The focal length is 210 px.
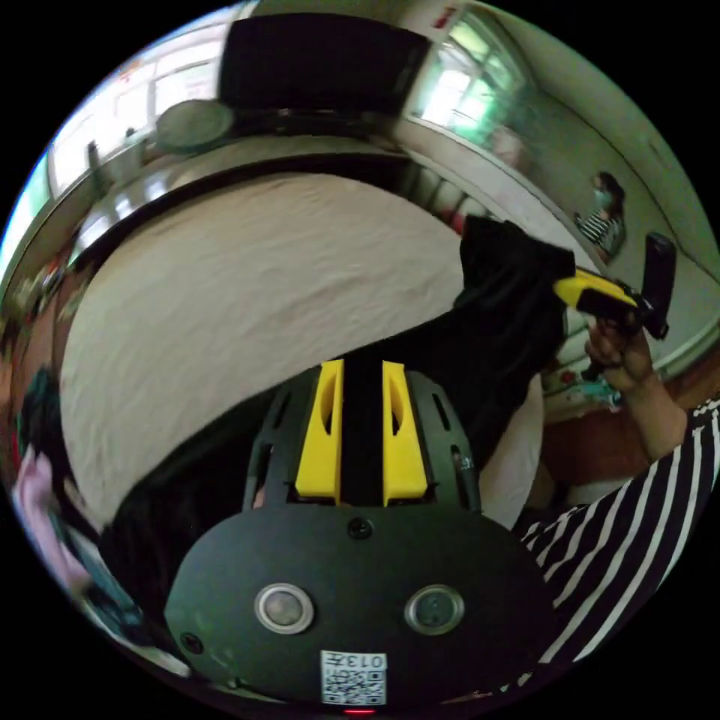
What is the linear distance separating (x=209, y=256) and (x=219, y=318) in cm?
17.2

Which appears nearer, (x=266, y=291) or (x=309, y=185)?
(x=266, y=291)

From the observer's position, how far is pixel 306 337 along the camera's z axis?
0.333 meters

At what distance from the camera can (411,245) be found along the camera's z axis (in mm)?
507

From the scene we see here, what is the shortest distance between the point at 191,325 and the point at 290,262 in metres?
0.223

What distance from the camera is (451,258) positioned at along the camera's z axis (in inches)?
21.33

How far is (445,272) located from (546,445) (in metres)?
1.738

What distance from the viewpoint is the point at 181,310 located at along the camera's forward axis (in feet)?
0.936

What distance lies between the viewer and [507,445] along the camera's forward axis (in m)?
0.363

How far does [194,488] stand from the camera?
19.9 cm

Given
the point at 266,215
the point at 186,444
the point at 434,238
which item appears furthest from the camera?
the point at 434,238

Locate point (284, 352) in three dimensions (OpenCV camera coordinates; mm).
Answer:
(-122, -23, 314)

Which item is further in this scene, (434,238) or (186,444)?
(434,238)

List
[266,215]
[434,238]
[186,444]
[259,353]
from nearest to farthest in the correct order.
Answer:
[186,444], [259,353], [266,215], [434,238]

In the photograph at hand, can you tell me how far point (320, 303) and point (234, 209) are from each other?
1.336 ft

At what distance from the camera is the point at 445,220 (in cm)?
96.0

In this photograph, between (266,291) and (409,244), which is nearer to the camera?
(266,291)

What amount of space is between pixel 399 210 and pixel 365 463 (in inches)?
28.51

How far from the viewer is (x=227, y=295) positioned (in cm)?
32.0

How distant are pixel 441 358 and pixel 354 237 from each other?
0.351m

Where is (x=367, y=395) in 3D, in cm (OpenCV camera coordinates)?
(0.6, 4.4, 32.0)

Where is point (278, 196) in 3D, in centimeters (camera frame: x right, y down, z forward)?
(-24.4, -48.7, 46.2)

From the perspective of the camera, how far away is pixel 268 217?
0.417 m
